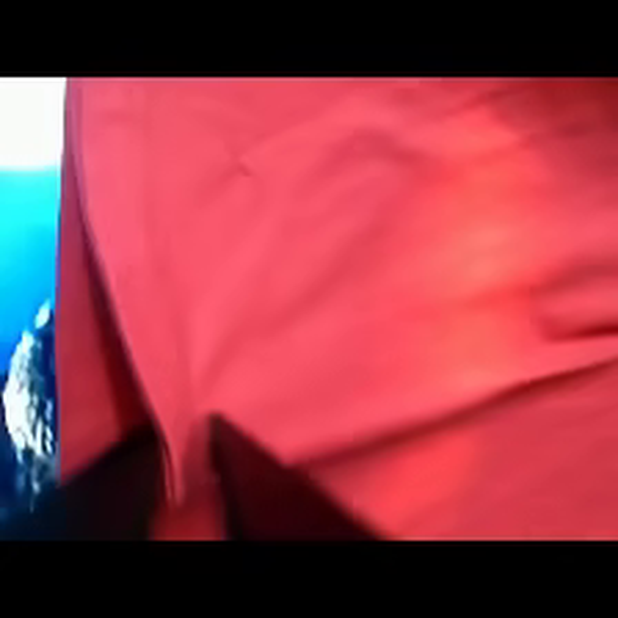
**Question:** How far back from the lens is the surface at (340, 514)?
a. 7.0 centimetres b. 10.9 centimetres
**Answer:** b

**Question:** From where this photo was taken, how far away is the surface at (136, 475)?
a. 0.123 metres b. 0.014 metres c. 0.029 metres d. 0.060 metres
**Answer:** a

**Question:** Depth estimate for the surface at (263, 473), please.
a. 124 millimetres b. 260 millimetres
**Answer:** a

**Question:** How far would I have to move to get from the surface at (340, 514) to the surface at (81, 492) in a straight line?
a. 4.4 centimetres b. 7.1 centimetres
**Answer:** a

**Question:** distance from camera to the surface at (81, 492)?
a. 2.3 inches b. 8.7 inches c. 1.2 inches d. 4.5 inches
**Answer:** d

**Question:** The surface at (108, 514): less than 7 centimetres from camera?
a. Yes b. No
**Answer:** b

